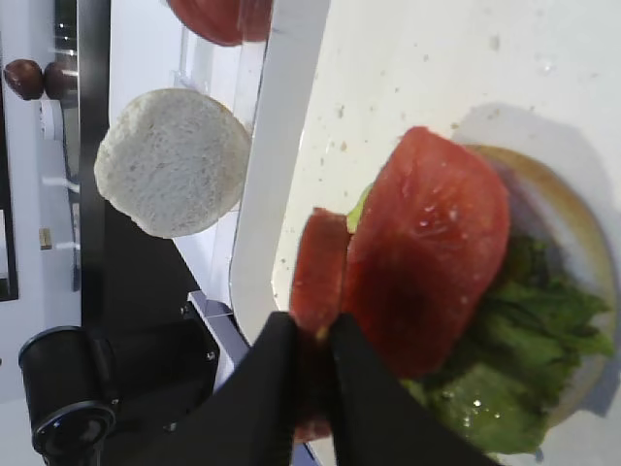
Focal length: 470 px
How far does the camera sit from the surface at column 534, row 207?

4.9 in

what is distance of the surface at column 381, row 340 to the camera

5.9 in

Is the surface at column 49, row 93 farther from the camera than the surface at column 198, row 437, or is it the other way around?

the surface at column 49, row 93

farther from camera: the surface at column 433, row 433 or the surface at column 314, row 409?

the surface at column 314, row 409

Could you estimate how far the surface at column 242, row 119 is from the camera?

11.9 in

